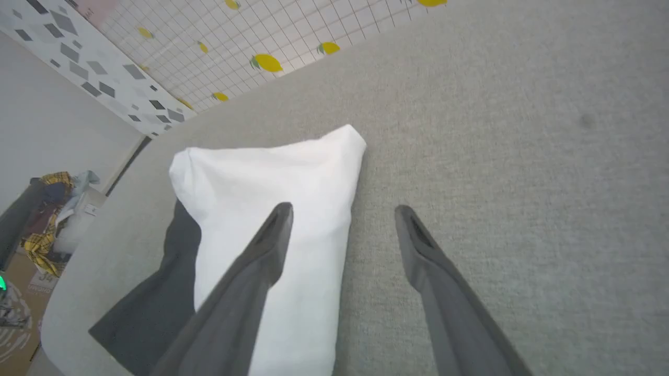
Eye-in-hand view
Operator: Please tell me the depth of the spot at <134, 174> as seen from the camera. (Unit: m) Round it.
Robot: It's 0.51 meters away.
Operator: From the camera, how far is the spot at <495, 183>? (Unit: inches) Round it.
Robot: I'd estimate 6 inches.
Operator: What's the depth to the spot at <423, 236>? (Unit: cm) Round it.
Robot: Roughly 9 centimeters from the viewpoint.
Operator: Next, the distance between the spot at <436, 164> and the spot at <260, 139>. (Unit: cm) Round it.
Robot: It comes to 21 centimeters.
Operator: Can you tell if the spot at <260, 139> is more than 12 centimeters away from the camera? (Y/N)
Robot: Y.
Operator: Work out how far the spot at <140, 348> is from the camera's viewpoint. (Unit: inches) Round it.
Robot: I'd estimate 9 inches.
